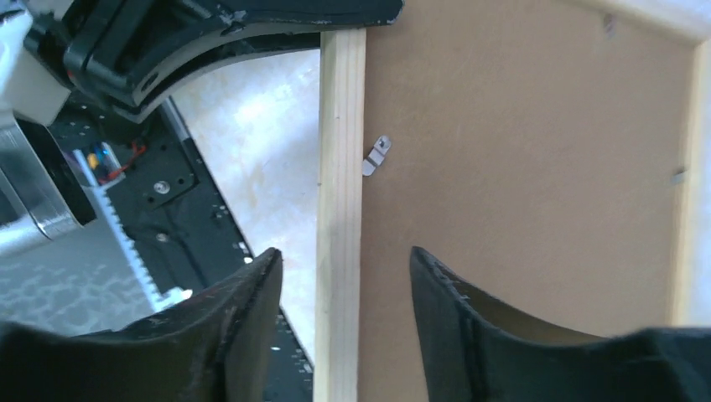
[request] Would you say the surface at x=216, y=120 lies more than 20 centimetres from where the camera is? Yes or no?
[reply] yes
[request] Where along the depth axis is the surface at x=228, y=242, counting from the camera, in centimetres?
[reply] 38.2 centimetres
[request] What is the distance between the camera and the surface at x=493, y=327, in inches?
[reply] 2.8 inches
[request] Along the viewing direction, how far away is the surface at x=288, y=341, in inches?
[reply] 14.9 inches
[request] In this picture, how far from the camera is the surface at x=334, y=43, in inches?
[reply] 6.0 inches
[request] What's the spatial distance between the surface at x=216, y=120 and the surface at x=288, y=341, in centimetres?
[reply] 24.3 centimetres
